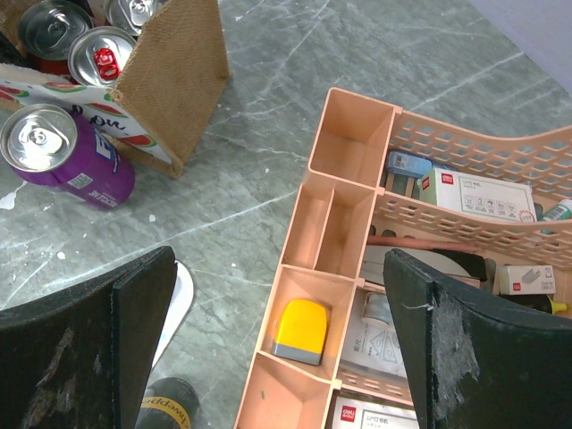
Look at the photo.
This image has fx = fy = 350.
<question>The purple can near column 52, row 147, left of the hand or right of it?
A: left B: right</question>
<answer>A: left</answer>
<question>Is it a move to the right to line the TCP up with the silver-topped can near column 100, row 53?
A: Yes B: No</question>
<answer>B: No</answer>
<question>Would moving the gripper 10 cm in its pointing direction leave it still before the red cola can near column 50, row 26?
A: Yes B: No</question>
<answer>A: Yes</answer>
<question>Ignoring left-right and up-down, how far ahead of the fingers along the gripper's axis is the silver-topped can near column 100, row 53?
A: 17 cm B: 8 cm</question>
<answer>A: 17 cm</answer>
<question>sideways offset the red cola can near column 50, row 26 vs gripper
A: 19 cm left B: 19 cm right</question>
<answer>A: 19 cm left</answer>
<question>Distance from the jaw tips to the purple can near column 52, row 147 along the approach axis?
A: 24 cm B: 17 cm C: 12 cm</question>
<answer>C: 12 cm</answer>
